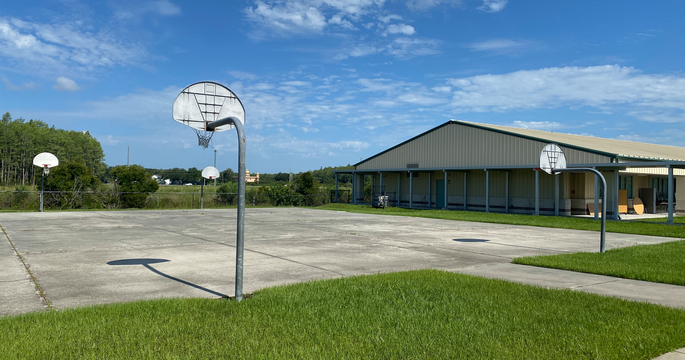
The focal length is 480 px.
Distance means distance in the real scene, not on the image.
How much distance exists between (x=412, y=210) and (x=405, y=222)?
33.7 ft

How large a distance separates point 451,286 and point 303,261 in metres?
3.80

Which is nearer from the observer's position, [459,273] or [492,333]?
[492,333]

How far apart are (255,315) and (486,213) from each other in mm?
24811

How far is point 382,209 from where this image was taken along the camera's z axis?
111 feet

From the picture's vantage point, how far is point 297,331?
511cm

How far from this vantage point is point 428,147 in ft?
116

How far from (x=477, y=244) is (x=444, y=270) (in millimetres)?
5150

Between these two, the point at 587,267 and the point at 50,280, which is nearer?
the point at 50,280

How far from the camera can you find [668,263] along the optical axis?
33.0ft

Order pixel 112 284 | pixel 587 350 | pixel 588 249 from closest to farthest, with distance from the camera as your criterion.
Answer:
pixel 587 350
pixel 112 284
pixel 588 249

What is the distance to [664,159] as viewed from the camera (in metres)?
27.8

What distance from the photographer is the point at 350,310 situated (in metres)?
6.00

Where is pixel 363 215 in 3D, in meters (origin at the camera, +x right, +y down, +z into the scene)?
(1.27, 2.12, 28.38)

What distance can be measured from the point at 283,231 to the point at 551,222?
1334 cm

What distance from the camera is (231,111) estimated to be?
7.41m

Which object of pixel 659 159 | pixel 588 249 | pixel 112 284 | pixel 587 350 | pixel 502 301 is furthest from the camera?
pixel 659 159

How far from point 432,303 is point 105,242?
34.5ft

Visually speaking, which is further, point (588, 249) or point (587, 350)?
point (588, 249)

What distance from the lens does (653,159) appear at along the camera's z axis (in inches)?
1064

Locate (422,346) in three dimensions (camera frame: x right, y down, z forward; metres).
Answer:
(0.78, 1.62, 4.67)

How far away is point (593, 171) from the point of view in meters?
12.3

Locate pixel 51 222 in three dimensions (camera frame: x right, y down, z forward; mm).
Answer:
(-12394, 1812, 20344)
